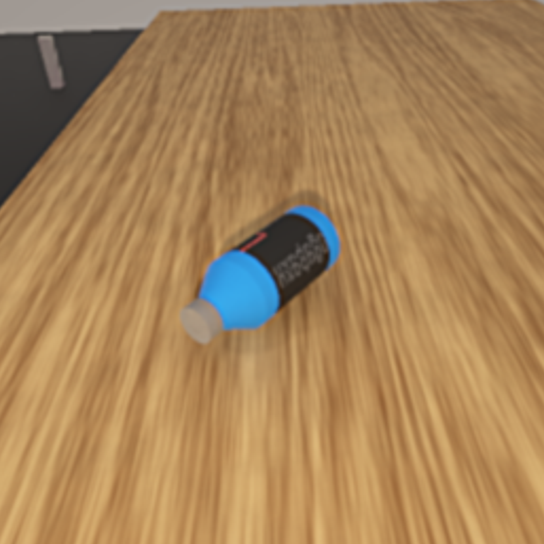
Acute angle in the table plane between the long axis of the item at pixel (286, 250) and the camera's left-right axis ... 52°
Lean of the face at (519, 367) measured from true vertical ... 90°
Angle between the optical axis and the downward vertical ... 55°
